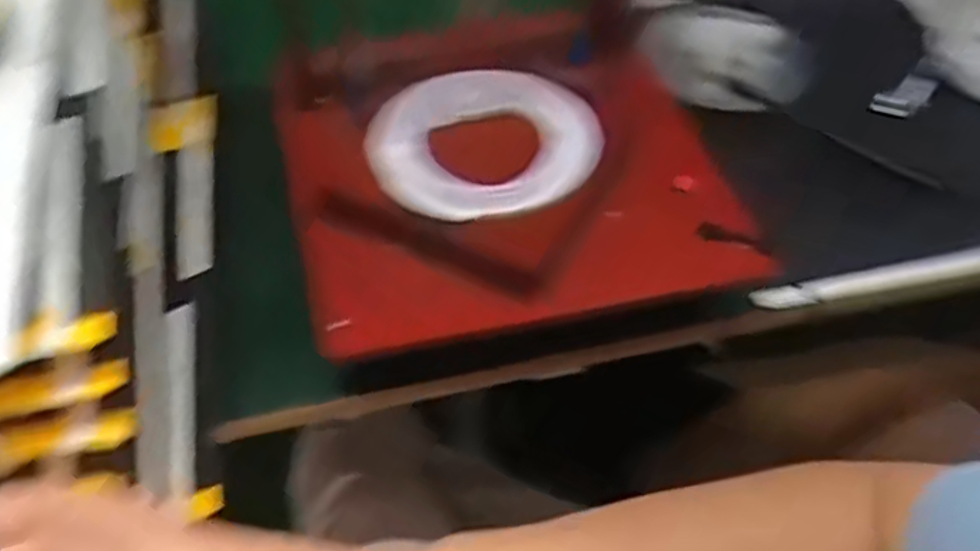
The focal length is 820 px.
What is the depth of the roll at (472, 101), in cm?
53.3
